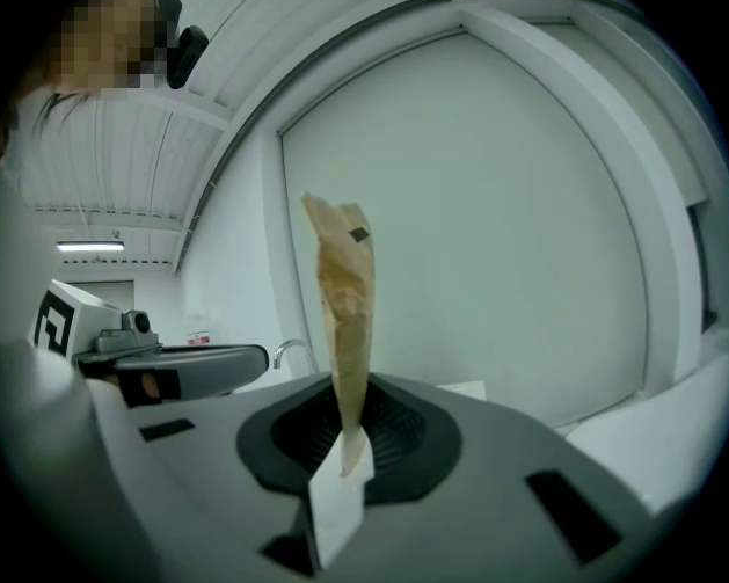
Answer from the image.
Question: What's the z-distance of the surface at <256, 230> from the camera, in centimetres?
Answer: Roughly 82.2cm.

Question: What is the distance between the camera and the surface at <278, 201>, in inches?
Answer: Roughly 35.0in.

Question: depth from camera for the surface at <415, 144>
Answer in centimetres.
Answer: Roughly 56.0cm.

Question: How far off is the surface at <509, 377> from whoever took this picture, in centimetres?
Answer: Roughly 44.8cm.

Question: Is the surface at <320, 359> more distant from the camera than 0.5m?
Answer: Yes.

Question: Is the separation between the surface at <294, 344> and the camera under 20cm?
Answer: No.

